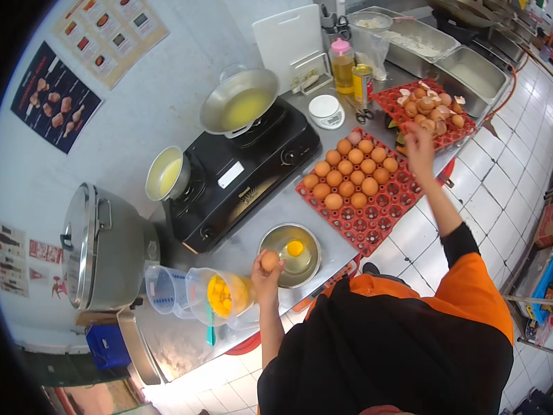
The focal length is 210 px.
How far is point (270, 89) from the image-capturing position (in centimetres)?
57.6

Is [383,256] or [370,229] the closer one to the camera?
[370,229]

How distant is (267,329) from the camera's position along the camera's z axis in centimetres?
42.7

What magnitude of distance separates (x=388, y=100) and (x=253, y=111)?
0.462 metres

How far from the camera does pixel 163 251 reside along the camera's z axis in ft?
2.708

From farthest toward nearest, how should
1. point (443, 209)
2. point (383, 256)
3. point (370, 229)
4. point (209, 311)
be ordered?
1. point (383, 256)
2. point (209, 311)
3. point (370, 229)
4. point (443, 209)

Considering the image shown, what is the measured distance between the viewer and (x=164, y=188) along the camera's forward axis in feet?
2.267

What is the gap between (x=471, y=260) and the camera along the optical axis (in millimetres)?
268

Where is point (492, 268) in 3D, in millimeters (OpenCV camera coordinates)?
(1485, 448, 846)

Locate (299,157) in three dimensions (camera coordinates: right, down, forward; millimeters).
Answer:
(69, -154, 643)

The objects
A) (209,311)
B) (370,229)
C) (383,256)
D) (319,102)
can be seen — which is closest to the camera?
(370,229)

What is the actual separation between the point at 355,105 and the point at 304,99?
0.695 ft

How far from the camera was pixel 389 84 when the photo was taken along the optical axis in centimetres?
67.8

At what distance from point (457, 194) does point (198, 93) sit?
1745mm

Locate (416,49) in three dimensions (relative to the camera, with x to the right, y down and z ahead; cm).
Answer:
(64.1, -78.9, 64.7)

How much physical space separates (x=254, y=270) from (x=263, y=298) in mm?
75

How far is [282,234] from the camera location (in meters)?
0.594

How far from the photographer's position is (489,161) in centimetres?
101.8

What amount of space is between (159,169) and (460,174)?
1.838 metres

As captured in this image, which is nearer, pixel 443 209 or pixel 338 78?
pixel 443 209

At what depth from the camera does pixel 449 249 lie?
33.1 cm

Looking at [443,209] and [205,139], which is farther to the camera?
[205,139]

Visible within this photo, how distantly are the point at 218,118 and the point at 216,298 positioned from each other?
1.801 ft
